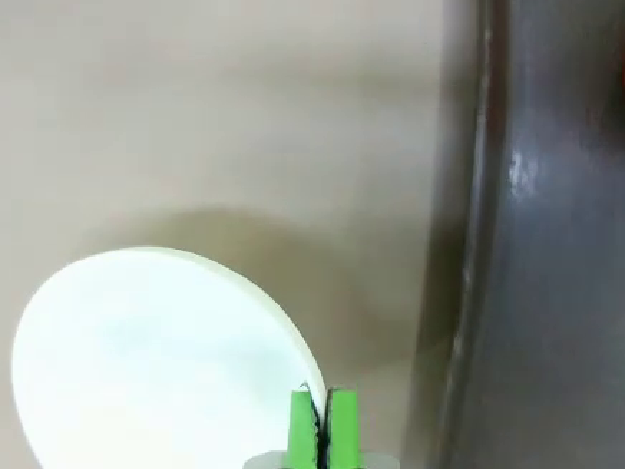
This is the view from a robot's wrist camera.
Along the camera's viewing axis, the spot at (85, 116) is twenty centimetres out.
The 3D distance between the spot at (13, 441) and the spot at (113, 98) comes to nineteen centimetres.
In this photo, of the spot at (191, 218) and the spot at (189, 436), the more distant one is the spot at (191, 218).
The spot at (13, 441) has a depth from the camera of twenty-four centimetres.
Judging by eye, the spot at (113, 98) is nineteen centimetres from the camera.
The z-distance from the camera to the spot at (39, 116) is twenty centimetres.
The z-distance from the camera to the spot at (280, 99) is nineteen centimetres.
The spot at (85, 116) and the spot at (191, 218) are six centimetres apart.
